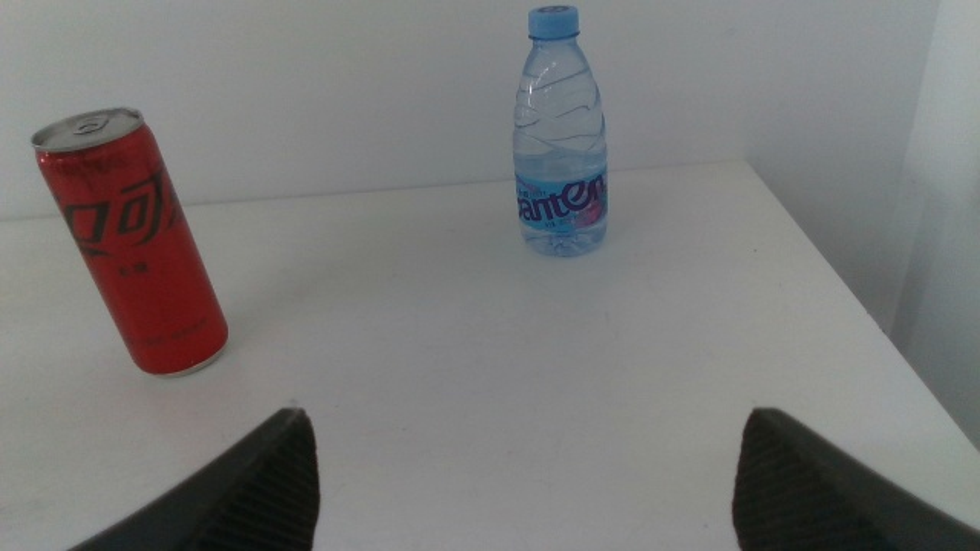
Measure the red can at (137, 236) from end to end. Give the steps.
Real span ~ 15.4 cm
Opposite edges: (78, 115), (200, 367)
Span in the image = sqrt((200 - 78)**2 + (367 - 115)**2) = 280 px
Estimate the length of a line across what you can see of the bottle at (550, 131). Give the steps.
Real span ~ 6.0 cm
Opposite edges: (514, 133), (604, 130)
Span in the image = sqrt((604 - 514)**2 + (133 - 130)**2) = 90 px
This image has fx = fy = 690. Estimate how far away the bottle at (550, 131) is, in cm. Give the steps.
Distance from the camera = focal length * real span / span in the image = 690 * 6.0 / 90 = 46.0 cm
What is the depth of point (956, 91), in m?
0.54
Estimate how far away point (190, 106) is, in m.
0.60
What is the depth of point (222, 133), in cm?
61.5
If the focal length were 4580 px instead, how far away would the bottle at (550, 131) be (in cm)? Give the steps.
Distance from the camera = focal length * real span / span in the image = 4580 * 6.0 / 90 = 305.3 cm
